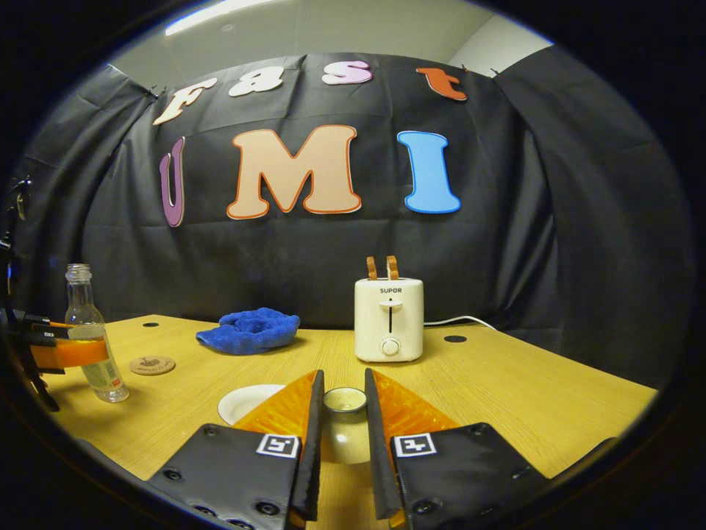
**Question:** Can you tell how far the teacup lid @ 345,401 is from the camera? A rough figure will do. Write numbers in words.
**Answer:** one hundred eleven millimetres

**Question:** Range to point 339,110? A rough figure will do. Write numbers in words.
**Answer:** six hundred forty-five millimetres

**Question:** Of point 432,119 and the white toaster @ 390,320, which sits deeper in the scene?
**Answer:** point 432,119

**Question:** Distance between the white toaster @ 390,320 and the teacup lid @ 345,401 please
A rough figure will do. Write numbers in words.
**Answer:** three hundred twelve millimetres

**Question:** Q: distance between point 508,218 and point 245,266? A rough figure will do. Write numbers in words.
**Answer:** seven hundred ninety-eight millimetres

